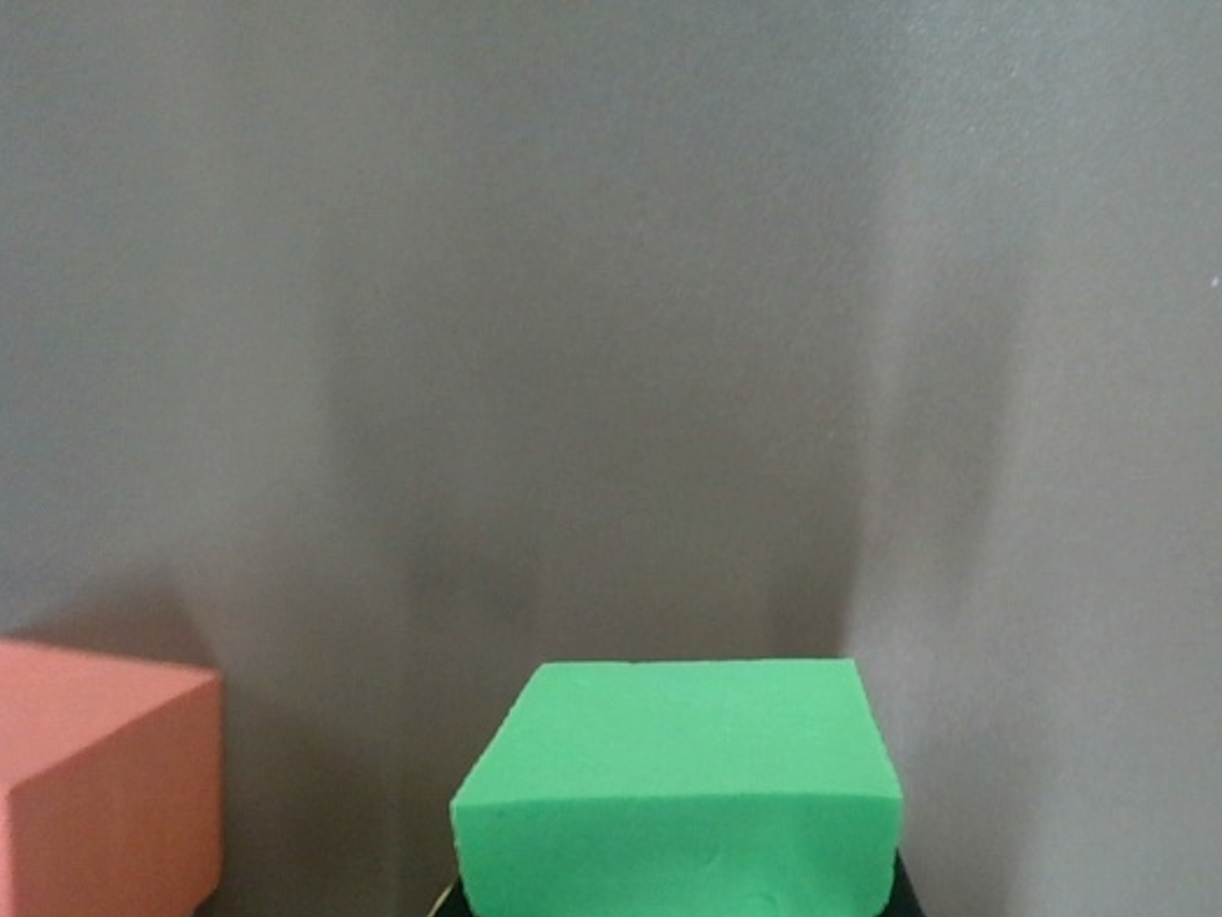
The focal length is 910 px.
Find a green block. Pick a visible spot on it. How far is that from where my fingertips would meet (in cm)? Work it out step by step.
Where the fingertips would meet: at (690, 909), depth ≈ 16.4 cm
Green block: at (680, 827), depth ≈ 12.1 cm
Forward = object depth - fingertip depth = 12.1 - 16.4 = -4.3 cm
Right of the fingertips ≈ 0.1 cm
Down from the fingertips ≈ -2.8 cm
Straight-line distance = √(forward² + right² + down²) = √((-4.3)² + 0.1² + (-2.8)²) = 5.1 cm
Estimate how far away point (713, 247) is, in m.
0.19
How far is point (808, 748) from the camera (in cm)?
13.2
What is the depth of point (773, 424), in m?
0.20
